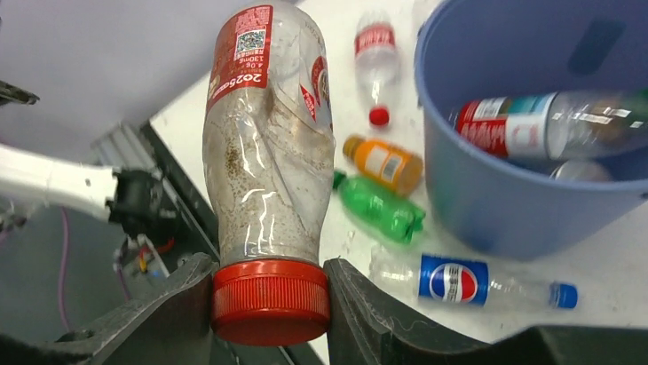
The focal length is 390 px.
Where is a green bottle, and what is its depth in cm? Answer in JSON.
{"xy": [386, 210], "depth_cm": 52.7}
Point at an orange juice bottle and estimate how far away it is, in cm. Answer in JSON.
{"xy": [389, 164], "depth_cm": 54.0}
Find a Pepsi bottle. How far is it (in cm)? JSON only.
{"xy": [456, 281], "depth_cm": 46.0}
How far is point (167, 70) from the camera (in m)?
0.80
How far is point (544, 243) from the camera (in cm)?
39.6
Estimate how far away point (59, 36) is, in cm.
63.5
